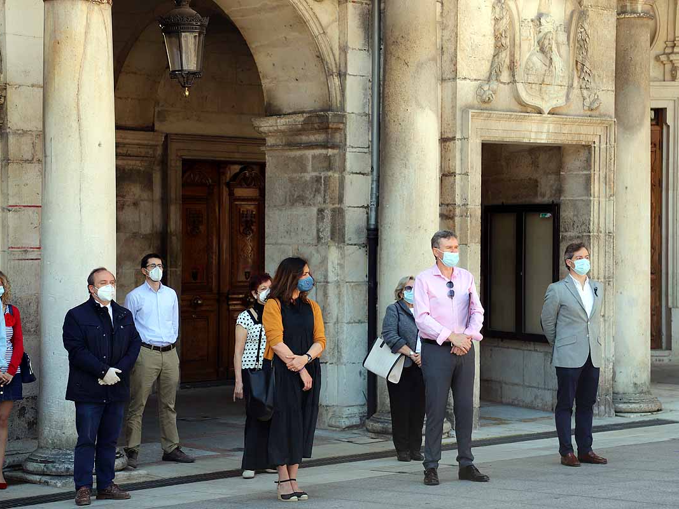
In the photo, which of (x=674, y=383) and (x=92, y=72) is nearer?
(x=92, y=72)

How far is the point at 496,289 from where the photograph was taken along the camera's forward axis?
13.5m

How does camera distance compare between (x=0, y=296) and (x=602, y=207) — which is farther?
(x=602, y=207)

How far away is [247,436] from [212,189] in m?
6.69

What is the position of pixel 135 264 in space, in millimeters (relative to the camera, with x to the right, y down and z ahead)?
(-2212, 107, 13779)

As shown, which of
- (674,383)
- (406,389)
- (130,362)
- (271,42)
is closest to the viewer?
(130,362)

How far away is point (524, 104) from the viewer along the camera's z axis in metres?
12.0

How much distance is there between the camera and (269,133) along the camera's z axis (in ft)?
39.0

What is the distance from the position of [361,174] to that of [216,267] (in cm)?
386

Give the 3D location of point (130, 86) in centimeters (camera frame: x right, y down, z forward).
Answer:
(-226, -181, 1366)

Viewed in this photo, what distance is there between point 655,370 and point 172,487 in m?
9.36

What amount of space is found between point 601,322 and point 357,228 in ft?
9.05

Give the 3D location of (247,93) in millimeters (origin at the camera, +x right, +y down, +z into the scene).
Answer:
(-1078, -1897, 14925)

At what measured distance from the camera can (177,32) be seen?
10439 millimetres

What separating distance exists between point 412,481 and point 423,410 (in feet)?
3.65

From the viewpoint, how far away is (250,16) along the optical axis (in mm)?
11410

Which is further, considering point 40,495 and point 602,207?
point 602,207

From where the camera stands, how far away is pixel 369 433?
1120cm

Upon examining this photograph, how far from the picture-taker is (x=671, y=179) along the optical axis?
17.3 metres

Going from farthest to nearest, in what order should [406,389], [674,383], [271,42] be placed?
[674,383] → [271,42] → [406,389]

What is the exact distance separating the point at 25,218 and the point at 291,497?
120 inches

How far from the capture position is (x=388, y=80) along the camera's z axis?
11088mm

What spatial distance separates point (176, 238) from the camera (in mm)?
14226
